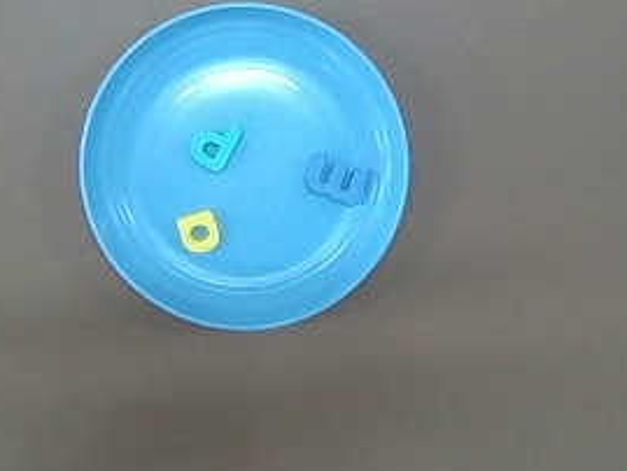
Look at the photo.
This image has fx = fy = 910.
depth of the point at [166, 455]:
59.0cm
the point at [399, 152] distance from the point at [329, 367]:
14.8cm
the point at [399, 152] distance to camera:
54.7cm
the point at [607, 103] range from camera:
58.2cm
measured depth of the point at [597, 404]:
61.4cm
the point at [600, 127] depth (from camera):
58.4cm
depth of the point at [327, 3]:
55.4cm
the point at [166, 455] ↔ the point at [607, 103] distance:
36.1cm
